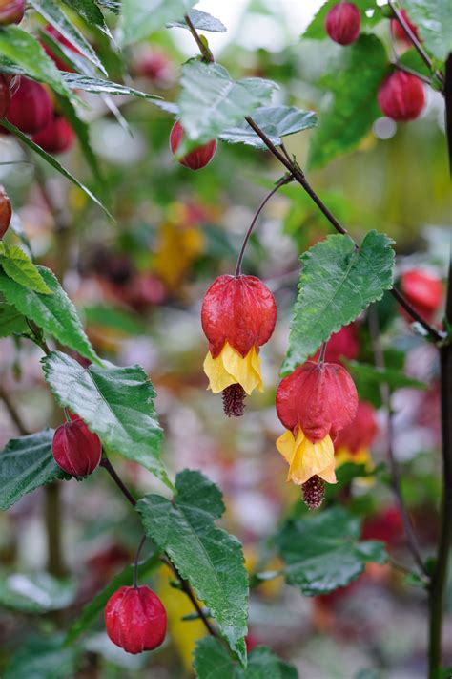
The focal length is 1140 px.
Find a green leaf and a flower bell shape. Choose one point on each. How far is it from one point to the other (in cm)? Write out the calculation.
Green leaf: pixel (201, 550), depth: about 36.3 cm
Flower bell shape: pixel (313, 422), depth: about 36.4 cm
Offset across the image: about 5.4 cm
Depth offset = 36.4 - 36.3 = 0.1 cm
Distance = sqrt(offset across the image^2 + depth offset^2) = sqrt(5.4^2 + 0.1^2) = 5.4 cm
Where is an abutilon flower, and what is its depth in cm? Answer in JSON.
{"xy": [236, 336], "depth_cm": 36.8}
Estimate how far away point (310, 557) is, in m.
0.479
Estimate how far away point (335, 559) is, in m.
0.473
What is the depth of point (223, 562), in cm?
35.8
